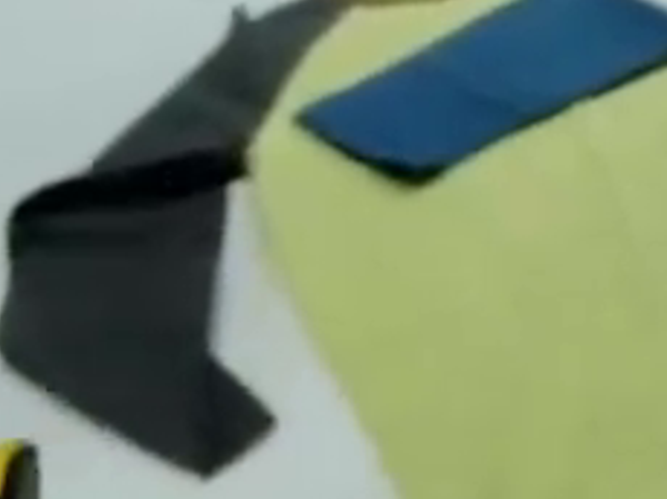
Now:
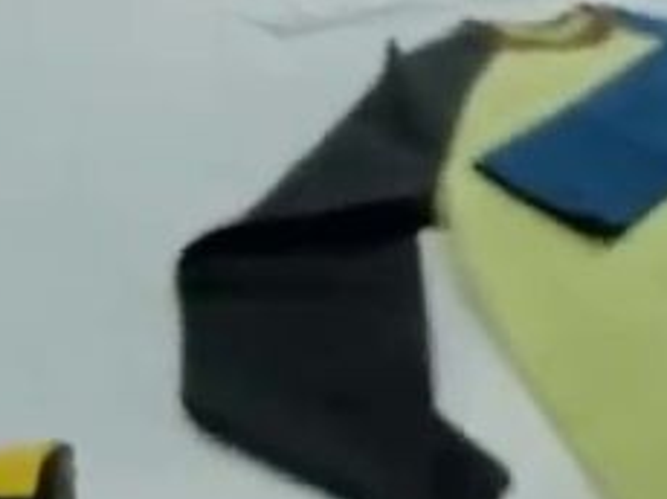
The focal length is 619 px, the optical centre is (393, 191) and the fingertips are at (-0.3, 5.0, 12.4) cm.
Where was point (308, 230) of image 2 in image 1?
[126, 184]
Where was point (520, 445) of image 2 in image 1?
[290, 385]
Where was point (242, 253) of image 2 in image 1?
[65, 208]
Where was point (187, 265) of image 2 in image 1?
[17, 220]
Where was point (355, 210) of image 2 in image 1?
[169, 164]
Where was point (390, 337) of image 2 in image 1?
[181, 283]
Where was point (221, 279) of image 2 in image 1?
[43, 232]
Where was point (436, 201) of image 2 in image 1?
[248, 153]
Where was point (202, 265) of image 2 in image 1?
[30, 220]
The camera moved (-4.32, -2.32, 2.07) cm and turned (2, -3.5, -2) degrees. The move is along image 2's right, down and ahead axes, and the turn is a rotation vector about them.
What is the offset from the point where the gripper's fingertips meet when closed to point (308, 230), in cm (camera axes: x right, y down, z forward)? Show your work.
Same point in image 1: (126, 184)
Lens distortion: too large to triangulate
Depth: about 28.9 cm
Right of the camera = (x - centre x) * depth / focal length = (308 - 393) * 28.9 / 619 = -4.0 cm
Down from the camera = (y - centre y) * depth / focal length = (230 - 191) * 28.9 / 619 = 1.8 cm
From the fingertips = (right, down, depth) - fingertips = (-4.0, 1.8, 28.9) - (-0.3, 5.0, 12.4) = (-3.7, -3.2, 16.5) cm
Between the fingers? no
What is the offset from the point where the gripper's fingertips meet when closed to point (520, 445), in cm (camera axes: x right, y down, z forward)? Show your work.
Same point in image 1: (290, 385)
Lens distortion: too large to triangulate
Depth: about 21.5 cm
Right of the camera: about 4.8 cm
Down from the camera: about 9.5 cm
From the fingertips = (right, down, depth) - fingertips = (4.8, 9.5, 21.5) - (-0.3, 5.0, 12.4) = (5.1, 4.5, 9.1) cm
Between the fingers? no
